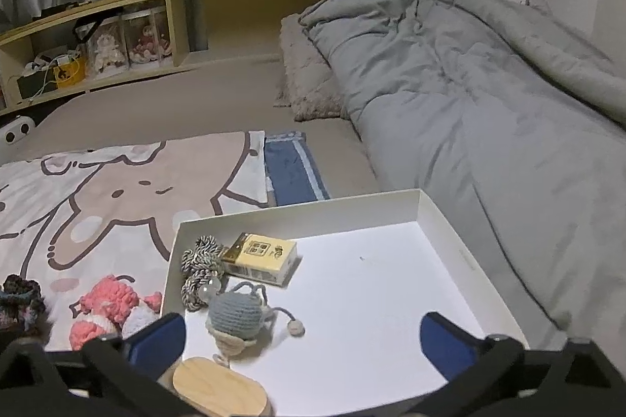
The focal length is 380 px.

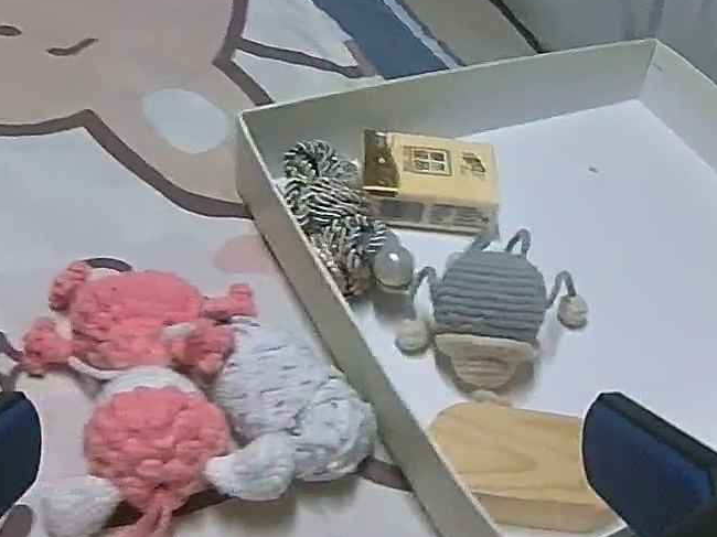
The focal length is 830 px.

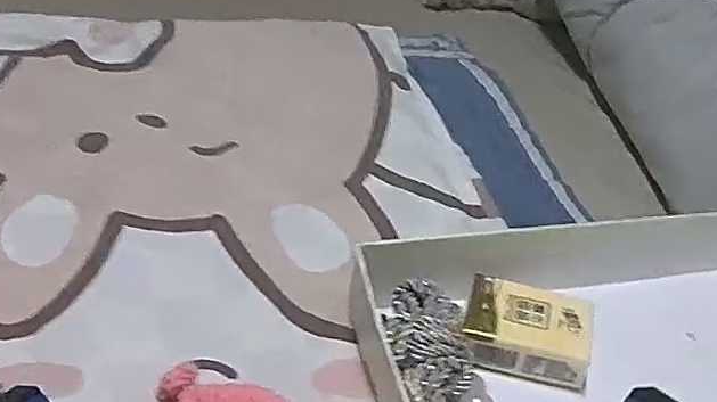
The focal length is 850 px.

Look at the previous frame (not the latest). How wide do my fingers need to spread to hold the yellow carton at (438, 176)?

I'd put it at 7.3 cm.

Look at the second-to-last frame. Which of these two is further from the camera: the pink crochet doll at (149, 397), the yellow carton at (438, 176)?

The yellow carton is further away.

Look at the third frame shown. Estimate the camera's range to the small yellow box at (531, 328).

Close to 45.5 cm.

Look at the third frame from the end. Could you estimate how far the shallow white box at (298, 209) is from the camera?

Close to 46.2 cm.

